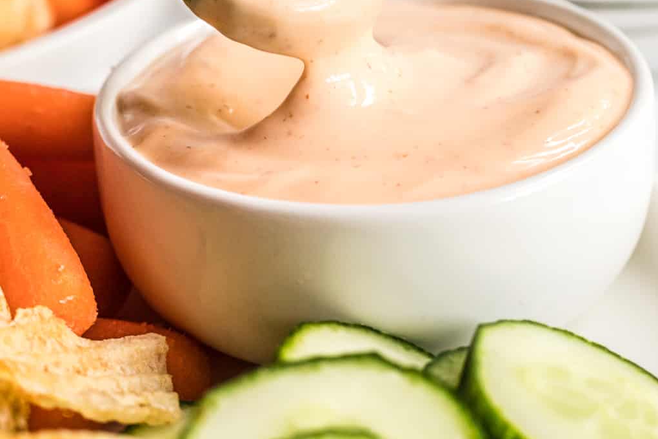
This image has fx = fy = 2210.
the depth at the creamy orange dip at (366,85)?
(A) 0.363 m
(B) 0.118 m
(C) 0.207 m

A

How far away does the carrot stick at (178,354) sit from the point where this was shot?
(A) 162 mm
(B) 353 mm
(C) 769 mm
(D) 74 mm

B

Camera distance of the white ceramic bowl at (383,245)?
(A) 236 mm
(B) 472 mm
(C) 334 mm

C

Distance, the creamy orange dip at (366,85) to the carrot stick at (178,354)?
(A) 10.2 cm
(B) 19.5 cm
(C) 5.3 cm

C

